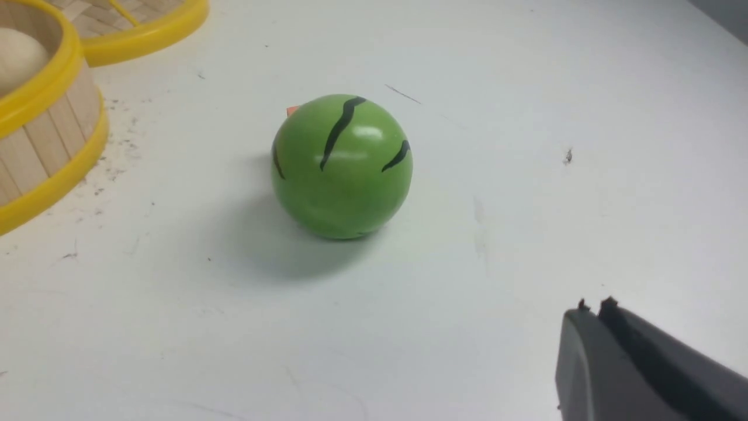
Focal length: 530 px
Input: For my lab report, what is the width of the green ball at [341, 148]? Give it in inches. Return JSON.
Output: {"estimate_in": 2.8}
